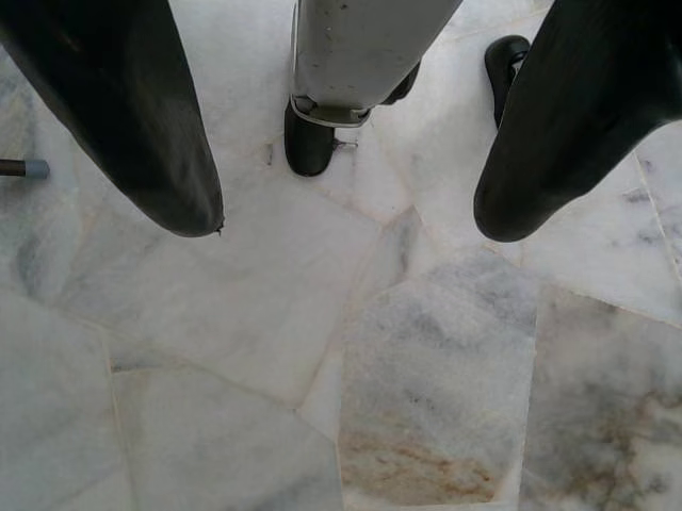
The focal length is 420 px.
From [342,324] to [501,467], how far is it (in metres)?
0.359

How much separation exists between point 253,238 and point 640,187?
61.6 cm

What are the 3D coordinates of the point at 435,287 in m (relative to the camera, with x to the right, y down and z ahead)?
(0.145, 0.039, 0.649)

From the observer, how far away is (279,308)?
2.054ft

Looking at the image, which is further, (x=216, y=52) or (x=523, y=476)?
(x=523, y=476)

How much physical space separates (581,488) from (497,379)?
248mm

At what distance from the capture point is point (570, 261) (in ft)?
2.192

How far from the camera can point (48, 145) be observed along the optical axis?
1.891 ft

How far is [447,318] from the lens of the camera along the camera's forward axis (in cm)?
65.6

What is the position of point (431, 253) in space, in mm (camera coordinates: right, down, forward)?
(138, -14, 644)

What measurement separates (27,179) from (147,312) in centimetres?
24.4

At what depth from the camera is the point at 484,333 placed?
26.13 inches

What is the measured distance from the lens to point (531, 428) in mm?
685

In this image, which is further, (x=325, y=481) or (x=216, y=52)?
(x=325, y=481)

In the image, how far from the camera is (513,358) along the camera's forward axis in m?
0.672

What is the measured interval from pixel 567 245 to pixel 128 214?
2.180 feet

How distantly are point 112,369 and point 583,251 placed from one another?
29.16 inches

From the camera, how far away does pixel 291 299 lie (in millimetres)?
627

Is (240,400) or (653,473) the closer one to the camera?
(240,400)

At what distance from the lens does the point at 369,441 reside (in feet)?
2.154

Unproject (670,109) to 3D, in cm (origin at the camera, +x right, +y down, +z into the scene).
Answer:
(6.2, -2.9, 7.8)
